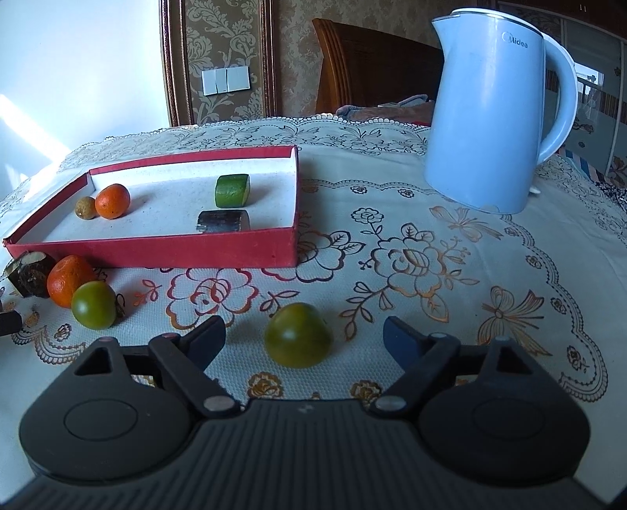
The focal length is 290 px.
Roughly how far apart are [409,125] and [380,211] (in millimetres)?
383

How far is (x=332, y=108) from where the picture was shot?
112.8cm

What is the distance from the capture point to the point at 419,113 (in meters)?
1.13

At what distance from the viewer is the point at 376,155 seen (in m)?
0.41

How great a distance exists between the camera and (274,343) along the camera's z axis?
13.9 centimetres

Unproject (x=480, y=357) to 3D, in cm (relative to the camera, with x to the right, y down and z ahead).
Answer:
(5.6, 3.5, 7.6)

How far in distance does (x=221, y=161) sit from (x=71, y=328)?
26.2 centimetres

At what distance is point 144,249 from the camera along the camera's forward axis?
0.20m

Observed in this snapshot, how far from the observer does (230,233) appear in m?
0.19

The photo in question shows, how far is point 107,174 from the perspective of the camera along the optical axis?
1.132 ft

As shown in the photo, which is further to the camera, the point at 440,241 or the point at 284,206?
the point at 284,206

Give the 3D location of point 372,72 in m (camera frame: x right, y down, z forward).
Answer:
(0.317, -0.821, 1.164)

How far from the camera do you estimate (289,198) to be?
11.66 inches

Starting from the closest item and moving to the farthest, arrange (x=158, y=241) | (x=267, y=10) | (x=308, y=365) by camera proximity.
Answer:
(x=308, y=365) → (x=158, y=241) → (x=267, y=10)

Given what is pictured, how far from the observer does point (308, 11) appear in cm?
94.0

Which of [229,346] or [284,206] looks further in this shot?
[284,206]

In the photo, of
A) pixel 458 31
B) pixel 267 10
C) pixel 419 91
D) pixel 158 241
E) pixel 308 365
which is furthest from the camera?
pixel 419 91

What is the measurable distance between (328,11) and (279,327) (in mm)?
1396

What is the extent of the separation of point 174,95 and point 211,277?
849 millimetres

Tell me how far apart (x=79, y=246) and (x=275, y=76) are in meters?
1.06

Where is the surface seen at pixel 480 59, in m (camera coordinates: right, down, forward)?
(0.184, -0.197, 0.217)

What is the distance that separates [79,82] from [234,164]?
0.81 metres

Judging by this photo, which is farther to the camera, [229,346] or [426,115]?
[426,115]
